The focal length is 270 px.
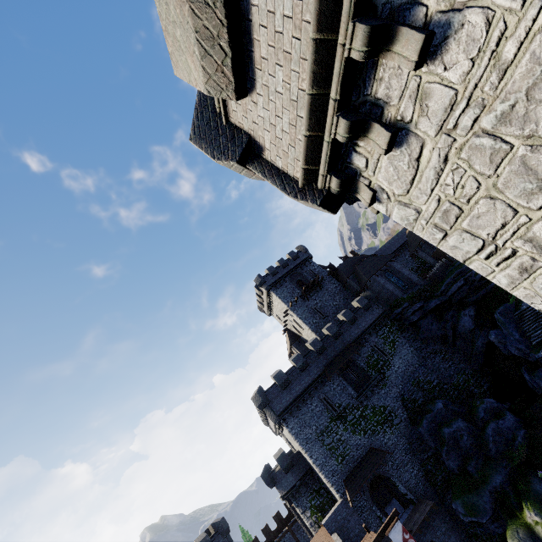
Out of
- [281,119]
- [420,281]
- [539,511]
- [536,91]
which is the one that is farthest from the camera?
[420,281]

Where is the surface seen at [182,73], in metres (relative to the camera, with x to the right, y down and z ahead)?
(-1.72, -3.85, 5.27)

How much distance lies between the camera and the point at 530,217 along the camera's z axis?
3.01 m

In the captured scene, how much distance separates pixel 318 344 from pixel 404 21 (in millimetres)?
33269

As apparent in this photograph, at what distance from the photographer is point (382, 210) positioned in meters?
4.72

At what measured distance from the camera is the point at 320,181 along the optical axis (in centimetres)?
484

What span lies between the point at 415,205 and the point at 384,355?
111ft

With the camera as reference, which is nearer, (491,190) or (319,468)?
(491,190)

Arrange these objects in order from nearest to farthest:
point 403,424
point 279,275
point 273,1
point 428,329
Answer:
point 273,1, point 403,424, point 428,329, point 279,275

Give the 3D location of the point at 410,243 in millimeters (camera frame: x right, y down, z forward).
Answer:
(23615, -4666, 45938)

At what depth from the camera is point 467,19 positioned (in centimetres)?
254

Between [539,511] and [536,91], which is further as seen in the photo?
[539,511]

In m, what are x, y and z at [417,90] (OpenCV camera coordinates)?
(1.71, -2.11, 3.17)

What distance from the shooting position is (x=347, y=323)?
35656 mm

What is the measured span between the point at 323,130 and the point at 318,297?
41.6m

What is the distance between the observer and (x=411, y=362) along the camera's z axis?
3309cm

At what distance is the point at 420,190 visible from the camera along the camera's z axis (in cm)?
383

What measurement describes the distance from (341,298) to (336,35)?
43280mm

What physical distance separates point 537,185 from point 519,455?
30956 mm

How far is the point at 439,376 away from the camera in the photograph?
3166 centimetres

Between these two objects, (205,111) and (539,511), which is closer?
(205,111)

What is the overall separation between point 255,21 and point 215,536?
48.0m

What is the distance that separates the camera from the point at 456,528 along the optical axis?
24578mm
